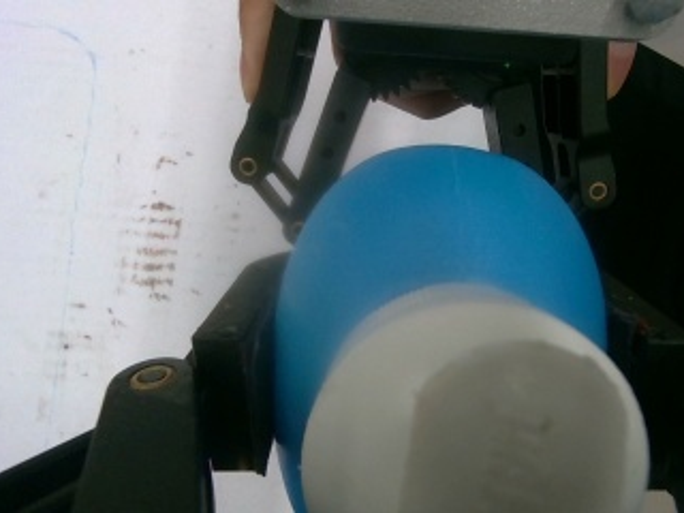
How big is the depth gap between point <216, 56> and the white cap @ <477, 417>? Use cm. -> 30
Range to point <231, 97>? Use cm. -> 35
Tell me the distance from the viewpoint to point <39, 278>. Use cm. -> 36
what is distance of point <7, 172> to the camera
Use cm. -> 36
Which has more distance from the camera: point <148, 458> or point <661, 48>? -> point <661, 48>
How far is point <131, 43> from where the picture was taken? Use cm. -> 35
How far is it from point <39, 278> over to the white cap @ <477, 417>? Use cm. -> 38
